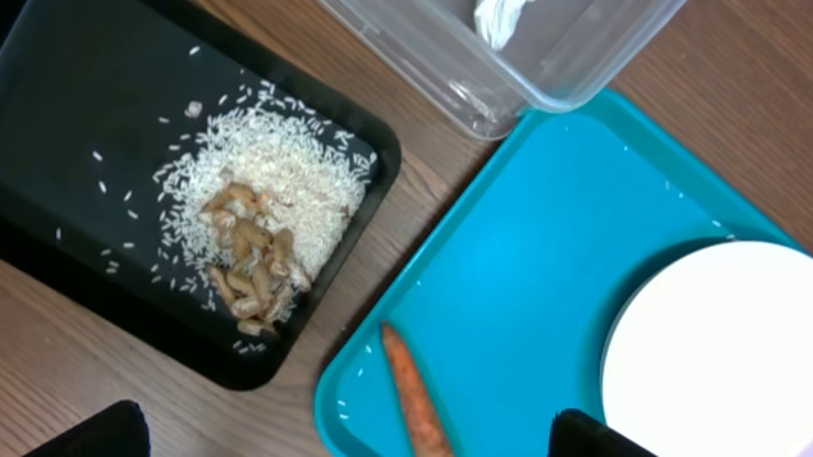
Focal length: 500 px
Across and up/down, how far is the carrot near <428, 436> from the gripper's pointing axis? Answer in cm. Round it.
5 centimetres to the right, 18 centimetres down
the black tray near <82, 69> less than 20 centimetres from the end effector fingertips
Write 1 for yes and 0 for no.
0
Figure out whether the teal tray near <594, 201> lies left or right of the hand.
right
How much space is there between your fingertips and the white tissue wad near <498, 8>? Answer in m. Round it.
about 0.29 metres
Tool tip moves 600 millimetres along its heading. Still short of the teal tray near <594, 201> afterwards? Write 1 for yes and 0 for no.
0
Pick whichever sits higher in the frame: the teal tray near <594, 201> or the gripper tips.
the teal tray near <594, 201>
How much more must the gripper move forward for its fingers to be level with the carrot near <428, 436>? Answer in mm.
about 166 millimetres
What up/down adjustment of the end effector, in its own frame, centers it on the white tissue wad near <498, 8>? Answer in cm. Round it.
7 centimetres up
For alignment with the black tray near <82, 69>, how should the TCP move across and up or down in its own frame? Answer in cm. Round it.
17 centimetres to the left, 4 centimetres up
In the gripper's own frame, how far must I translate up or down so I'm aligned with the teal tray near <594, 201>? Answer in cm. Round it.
4 centimetres down
